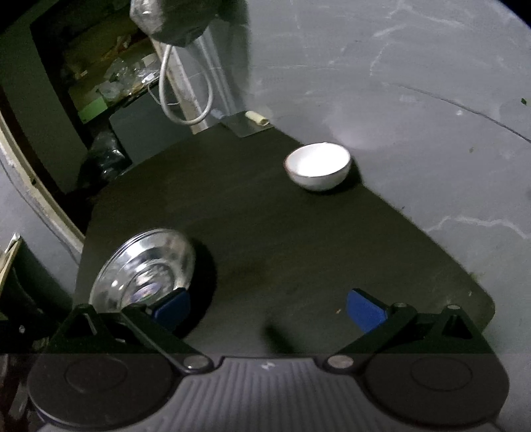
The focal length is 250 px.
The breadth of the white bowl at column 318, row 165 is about 8.4 centimeters.
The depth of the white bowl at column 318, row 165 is 32.0 centimeters.
